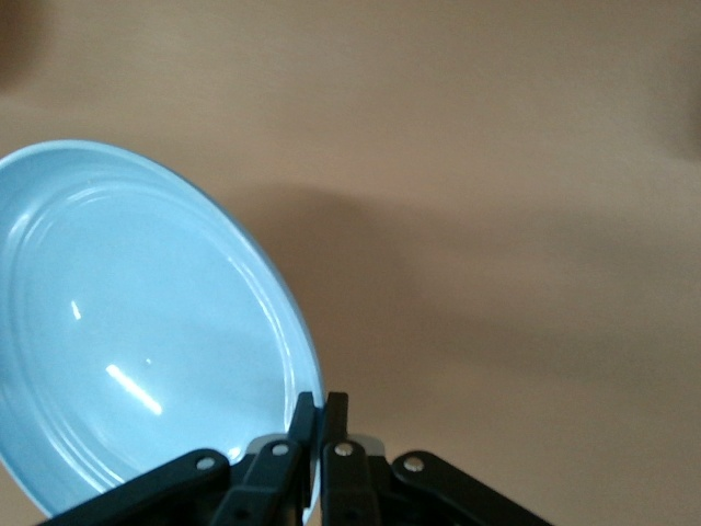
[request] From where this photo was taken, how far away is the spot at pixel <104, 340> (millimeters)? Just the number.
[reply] 164
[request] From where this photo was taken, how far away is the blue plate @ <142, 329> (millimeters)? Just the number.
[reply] 161
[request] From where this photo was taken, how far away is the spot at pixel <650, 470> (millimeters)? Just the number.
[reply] 353
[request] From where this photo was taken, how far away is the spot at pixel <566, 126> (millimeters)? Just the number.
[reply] 283
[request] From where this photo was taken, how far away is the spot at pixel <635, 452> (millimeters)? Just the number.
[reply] 349
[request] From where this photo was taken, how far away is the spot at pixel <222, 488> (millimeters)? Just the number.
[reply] 107
